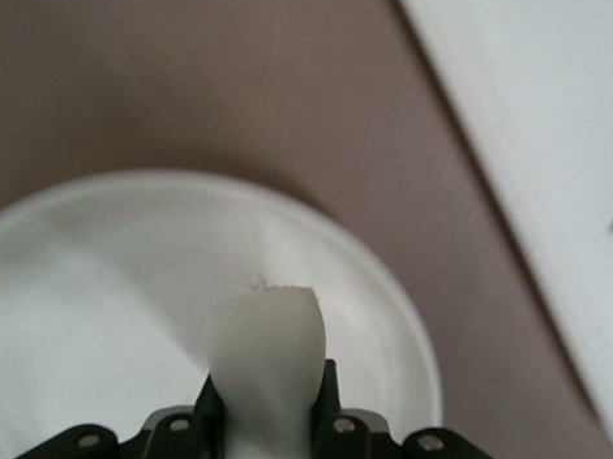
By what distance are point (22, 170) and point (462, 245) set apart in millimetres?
164

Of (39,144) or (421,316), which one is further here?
(421,316)

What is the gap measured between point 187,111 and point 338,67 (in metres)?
0.06

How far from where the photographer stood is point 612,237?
0.643 ft

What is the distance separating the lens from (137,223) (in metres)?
0.17

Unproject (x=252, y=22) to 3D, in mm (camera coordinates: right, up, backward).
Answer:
(-18, 70, -168)

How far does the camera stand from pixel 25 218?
0.16 meters

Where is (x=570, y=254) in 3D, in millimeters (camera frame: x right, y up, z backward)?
(103, -10, -197)

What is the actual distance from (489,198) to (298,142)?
7.5 centimetres

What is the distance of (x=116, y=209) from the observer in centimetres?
16.8

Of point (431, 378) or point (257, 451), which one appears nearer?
point (257, 451)

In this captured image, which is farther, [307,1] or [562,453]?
[562,453]

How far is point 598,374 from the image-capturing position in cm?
21.4

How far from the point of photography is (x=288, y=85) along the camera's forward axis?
0.17m

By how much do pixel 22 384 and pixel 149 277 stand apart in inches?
2.65

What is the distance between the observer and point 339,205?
188 millimetres

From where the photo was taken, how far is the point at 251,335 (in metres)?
0.13

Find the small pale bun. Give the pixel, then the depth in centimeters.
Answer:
[265,348], 13.0 centimeters
